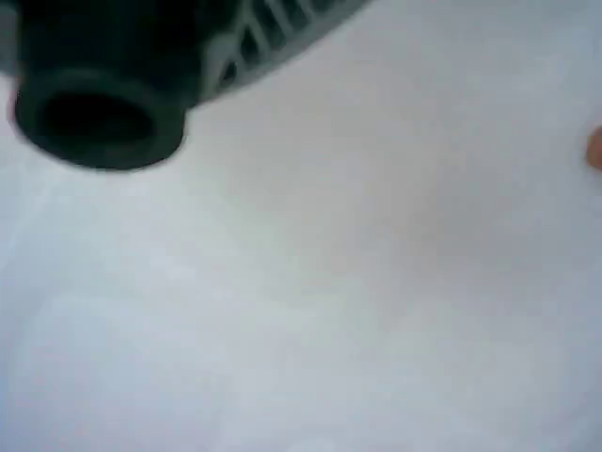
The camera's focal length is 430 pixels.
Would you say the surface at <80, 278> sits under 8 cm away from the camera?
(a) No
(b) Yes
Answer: (a)
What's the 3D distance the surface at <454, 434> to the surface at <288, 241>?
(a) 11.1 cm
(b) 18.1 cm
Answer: (a)
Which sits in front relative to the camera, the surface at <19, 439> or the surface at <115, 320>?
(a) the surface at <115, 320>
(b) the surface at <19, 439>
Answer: (b)
